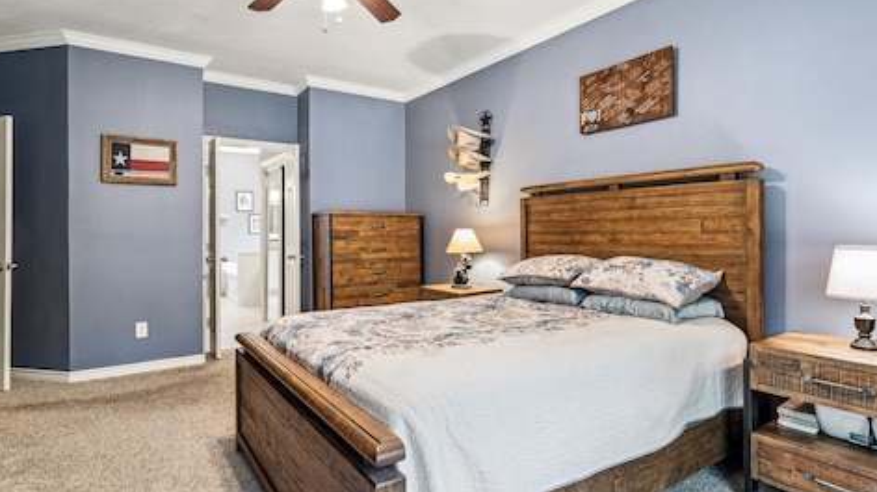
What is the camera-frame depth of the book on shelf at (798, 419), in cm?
206.2
